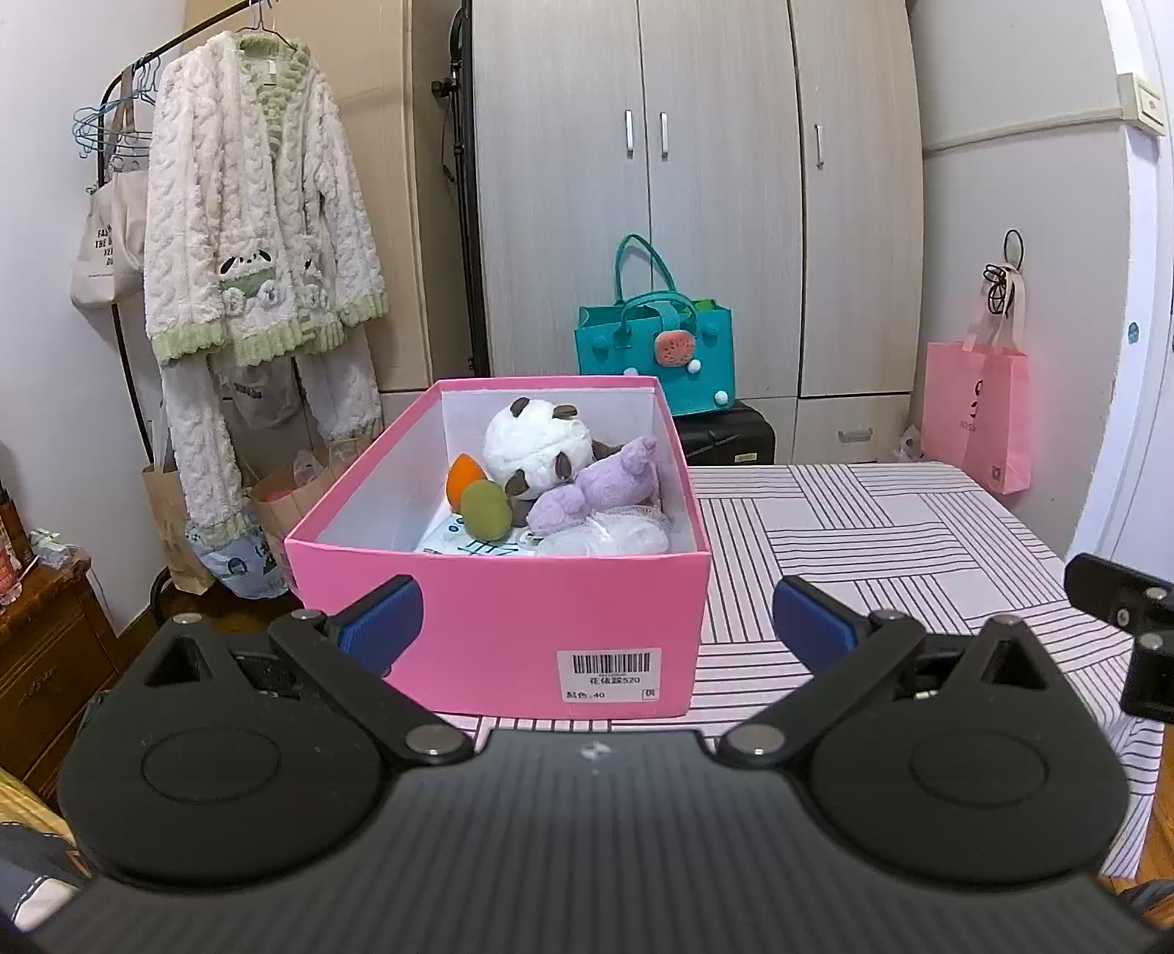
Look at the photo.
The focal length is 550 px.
- Which direction, right or left, would a robot push the pink box located at x=499, y=617 to get it to the black suitcase located at x=723, y=439?
1. left
2. right
- 2. right
- Is the gripper opening of 2 in wide enough to fit around the fluffy lilac plush doll located at x=621, y=478?
1. Yes
2. No
- 1. Yes
- Is the pink box located at x=499, y=617 down or up from the teal bag located at x=617, y=336, going by the image?
1. down
2. up
- 1. down
- Which direction in the image, down or up, should the pink box located at x=499, y=617 be moved toward the black suitcase located at x=723, y=439?
1. up
2. down
- 1. up
- Suppose the black suitcase located at x=723, y=439 doesn't move. Would the fluffy lilac plush doll located at x=621, y=478 have to travel farther from the camera or closer to the camera to reach it?
1. closer
2. farther
- 2. farther
